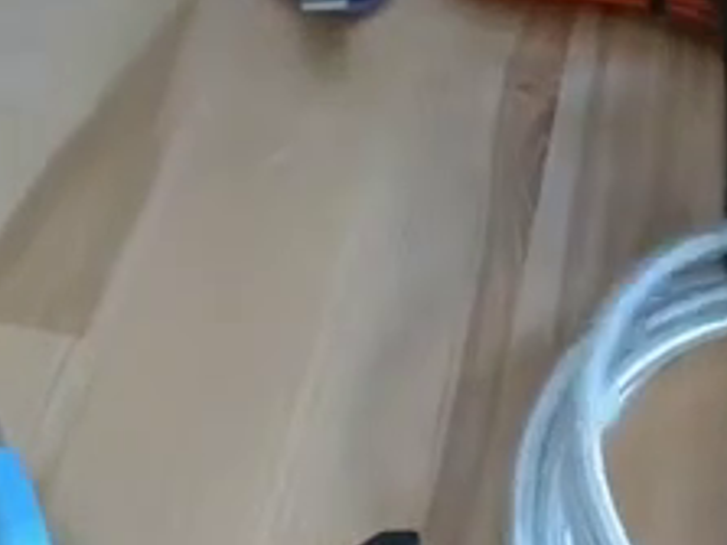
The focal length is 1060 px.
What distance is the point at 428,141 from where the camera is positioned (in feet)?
0.933

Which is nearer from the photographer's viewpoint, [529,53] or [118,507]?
[118,507]

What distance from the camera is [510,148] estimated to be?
28.2 centimetres

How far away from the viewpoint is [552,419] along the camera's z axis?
0.216m

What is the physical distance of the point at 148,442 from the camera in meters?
0.237

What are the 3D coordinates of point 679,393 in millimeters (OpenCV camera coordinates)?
(73, 28, 237)

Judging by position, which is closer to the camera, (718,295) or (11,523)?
(11,523)

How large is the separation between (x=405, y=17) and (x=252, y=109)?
2.12 inches

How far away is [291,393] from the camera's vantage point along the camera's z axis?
242 mm

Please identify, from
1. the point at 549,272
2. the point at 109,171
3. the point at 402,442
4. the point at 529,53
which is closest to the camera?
the point at 402,442

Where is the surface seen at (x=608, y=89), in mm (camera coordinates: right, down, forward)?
(68, -51, 293)

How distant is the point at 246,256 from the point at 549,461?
0.094 meters

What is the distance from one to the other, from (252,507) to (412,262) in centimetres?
7.1

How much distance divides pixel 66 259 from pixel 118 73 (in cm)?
6.0

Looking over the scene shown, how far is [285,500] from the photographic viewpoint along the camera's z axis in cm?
22.7

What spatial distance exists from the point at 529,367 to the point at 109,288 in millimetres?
98

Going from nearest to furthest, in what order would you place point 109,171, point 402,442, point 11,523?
point 11,523
point 402,442
point 109,171

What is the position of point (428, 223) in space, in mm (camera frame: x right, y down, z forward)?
(17, -12, 268)

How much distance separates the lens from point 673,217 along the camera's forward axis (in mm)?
267

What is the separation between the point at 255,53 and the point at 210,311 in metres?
0.083

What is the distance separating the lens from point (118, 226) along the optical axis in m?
0.271

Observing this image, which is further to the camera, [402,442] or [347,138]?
[347,138]

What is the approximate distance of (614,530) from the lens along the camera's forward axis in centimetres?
18.5
